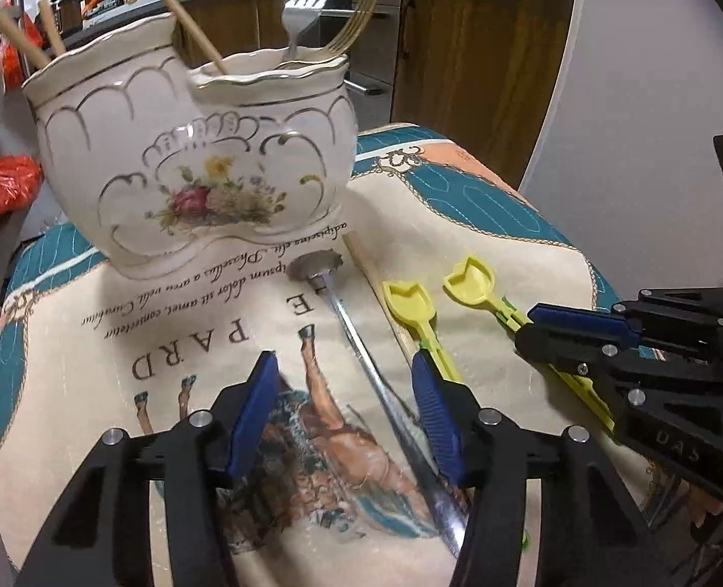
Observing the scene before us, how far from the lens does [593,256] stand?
0.321 metres

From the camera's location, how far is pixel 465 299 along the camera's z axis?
0.503 feet

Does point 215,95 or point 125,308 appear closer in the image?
point 215,95

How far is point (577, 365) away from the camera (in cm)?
10.5

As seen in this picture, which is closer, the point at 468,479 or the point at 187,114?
the point at 468,479

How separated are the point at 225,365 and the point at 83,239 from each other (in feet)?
0.541

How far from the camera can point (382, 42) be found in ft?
1.842

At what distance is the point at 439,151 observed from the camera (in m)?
0.251

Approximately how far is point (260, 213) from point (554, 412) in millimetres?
174

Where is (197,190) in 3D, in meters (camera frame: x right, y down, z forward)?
(-0.075, -0.048, 0.125)

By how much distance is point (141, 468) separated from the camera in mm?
58

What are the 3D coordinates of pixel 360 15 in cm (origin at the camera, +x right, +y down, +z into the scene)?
(0.2, -13.8, 11.0)

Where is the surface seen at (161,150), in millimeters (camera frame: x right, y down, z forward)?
(-83, -60, 101)

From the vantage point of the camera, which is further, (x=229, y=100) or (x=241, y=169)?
(x=241, y=169)

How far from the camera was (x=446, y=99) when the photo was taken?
524 millimetres

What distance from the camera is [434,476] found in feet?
0.342

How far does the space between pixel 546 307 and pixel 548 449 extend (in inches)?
3.46

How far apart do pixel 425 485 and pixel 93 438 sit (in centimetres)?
14.8

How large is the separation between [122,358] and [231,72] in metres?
0.162

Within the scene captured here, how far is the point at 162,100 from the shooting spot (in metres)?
0.091

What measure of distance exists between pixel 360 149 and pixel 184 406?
22.5 cm

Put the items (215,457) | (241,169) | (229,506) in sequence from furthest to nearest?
(241,169) > (229,506) > (215,457)

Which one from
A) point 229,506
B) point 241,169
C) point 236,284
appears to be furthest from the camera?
point 236,284
